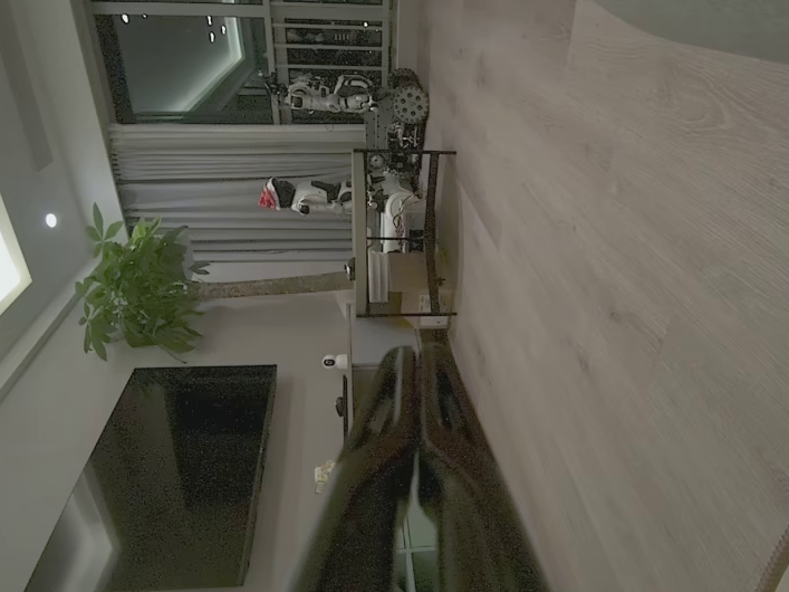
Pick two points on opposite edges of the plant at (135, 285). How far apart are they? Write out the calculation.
Physical span ≈ 77.1 cm
Edge pixels: (80, 280), (195, 291)
Span in pixels = sqrt((195 - 80)^2 + (291 - 280)^2) = 116 px
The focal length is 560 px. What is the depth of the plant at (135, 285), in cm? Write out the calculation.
Depth = focal length * physical span / span in pixels = 560 * 77.1 / 116 = 372.2 cm
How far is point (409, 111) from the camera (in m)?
3.319
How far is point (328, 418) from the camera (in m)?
2.745
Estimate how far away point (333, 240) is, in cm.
410.4
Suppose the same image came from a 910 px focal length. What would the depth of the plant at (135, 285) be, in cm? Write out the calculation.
Depth = focal length * physical span / span in pixels = 910 * 77.1 / 116 = 604.8 cm
